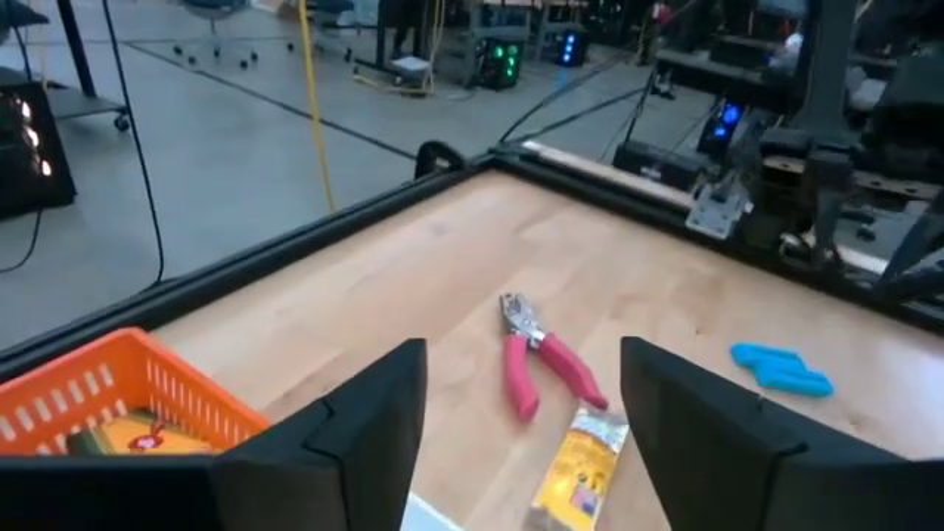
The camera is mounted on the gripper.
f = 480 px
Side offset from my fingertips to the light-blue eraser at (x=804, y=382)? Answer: 254 millimeters to the right
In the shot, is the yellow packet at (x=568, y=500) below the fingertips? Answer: yes
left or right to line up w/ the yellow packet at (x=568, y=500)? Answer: right
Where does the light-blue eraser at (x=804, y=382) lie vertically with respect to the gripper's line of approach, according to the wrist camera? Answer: 160 millimeters down
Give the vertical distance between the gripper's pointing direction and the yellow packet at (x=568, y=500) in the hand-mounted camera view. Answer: 150 millimeters down
